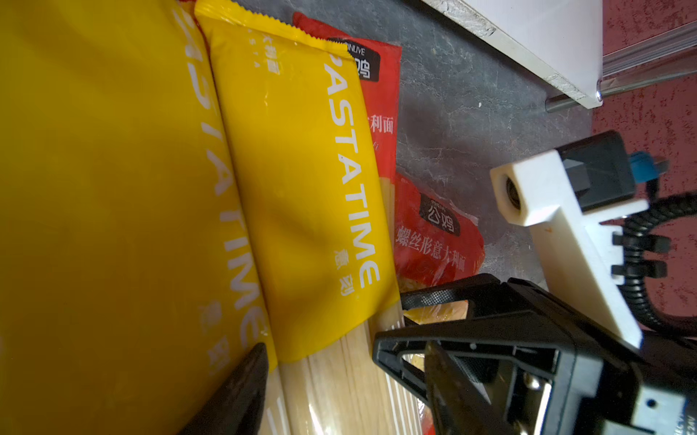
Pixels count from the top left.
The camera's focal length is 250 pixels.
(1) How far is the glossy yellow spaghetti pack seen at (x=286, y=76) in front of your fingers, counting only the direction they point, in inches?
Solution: 2.9 in forward.
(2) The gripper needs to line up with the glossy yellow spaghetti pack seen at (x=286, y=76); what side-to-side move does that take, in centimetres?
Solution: Close to 2.7 cm left.
